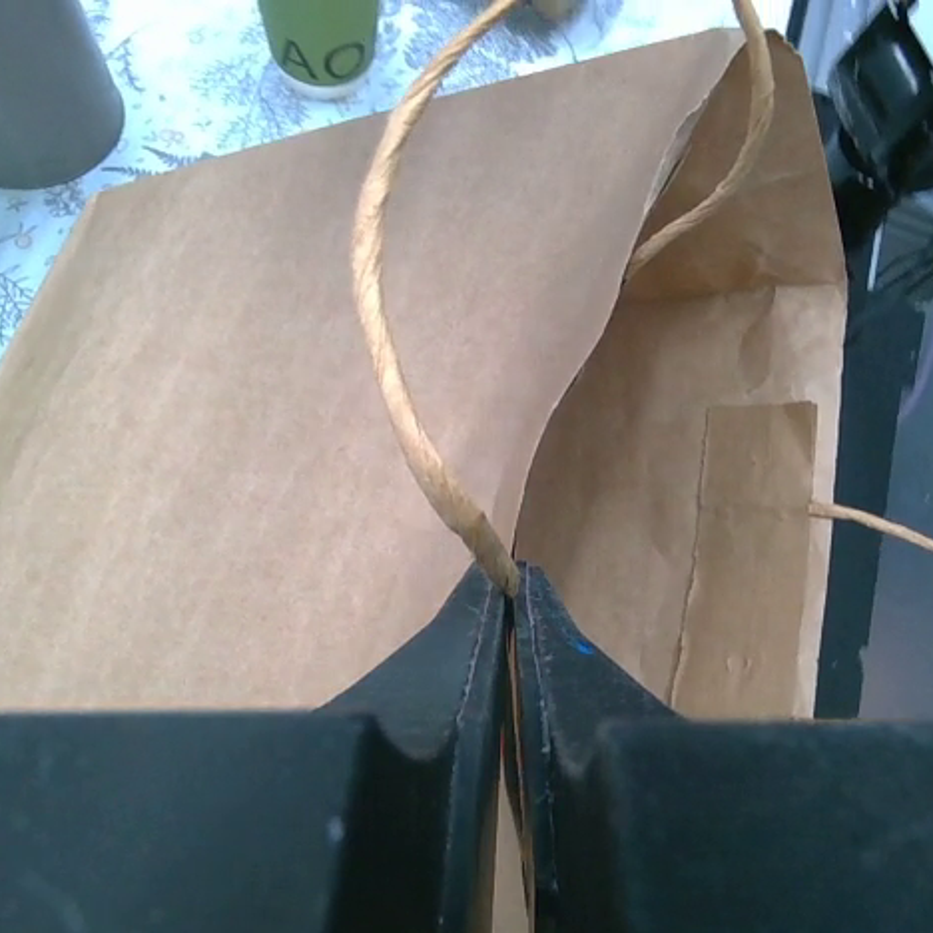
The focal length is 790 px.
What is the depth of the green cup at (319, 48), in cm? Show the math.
True size ≈ 6.1 cm
Edges: (272, 48), (373, 48)
Size in the image = 373 − 272 = 101 px
Depth = focal length × true size ÷ size in the image = 790 × 6.1 ÷ 101 = 47.7 cm
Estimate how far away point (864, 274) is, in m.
0.533
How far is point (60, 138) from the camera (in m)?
0.428
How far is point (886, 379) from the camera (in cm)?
51.0
